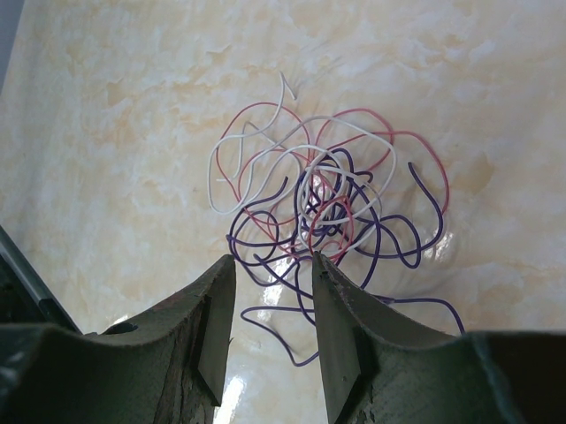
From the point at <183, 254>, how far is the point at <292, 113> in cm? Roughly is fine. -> Just about 14 cm.
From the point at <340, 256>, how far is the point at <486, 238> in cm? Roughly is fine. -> Just about 8 cm.
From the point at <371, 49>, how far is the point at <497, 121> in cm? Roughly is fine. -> Just about 8 cm.
